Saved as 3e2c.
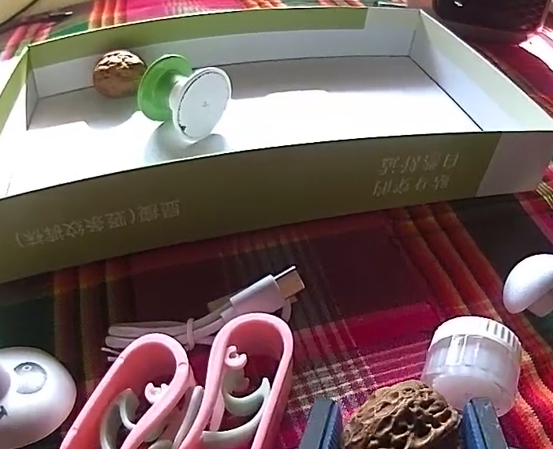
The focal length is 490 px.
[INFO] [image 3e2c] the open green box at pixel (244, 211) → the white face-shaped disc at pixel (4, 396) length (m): 0.100
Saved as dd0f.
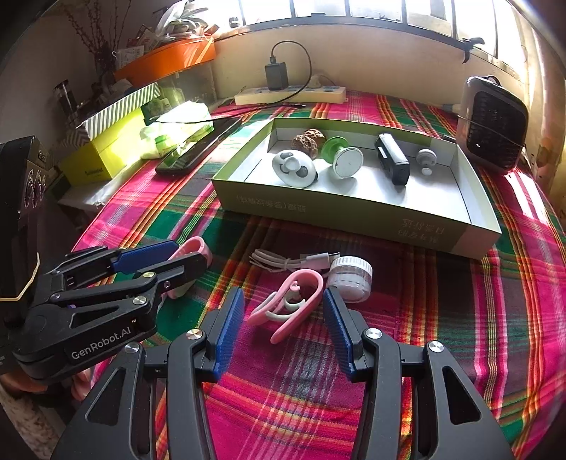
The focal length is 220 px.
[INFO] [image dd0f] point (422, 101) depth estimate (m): 0.390
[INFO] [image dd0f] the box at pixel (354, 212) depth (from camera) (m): 0.146
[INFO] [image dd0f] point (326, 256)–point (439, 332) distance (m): 0.095
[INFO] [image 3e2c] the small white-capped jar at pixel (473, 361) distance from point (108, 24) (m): 0.358
